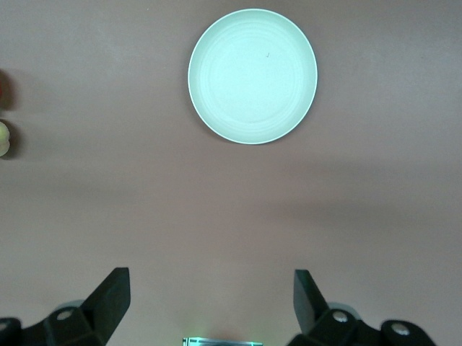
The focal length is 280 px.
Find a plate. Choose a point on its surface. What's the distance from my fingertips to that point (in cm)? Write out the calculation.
Where the fingertips would meet: pixel (214, 275), depth ≈ 16.4 cm
Plate: pixel (253, 71), depth ≈ 50.0 cm
Forward = object depth - fingertip depth = 50.0 - 16.4 = 33.6 cm
Right of the fingertips ≈ 4.7 cm
Down from the fingertips ≈ -24.4 cm
Straight-line distance = sqrt(forward^2 + right^2 + down^2) = sqrt(33.6^2 + 4.7^2 + (-24.4)^2) = 41.8 cm
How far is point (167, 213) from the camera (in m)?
0.58
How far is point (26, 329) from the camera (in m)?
0.11
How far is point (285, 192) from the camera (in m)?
0.56
